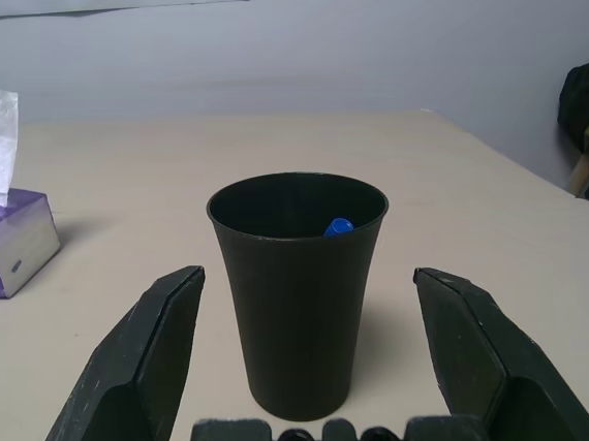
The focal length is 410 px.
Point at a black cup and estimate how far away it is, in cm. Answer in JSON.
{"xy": [299, 289], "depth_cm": 17.2}
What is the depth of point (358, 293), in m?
0.193
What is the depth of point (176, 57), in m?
1.253
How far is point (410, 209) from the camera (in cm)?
46.3
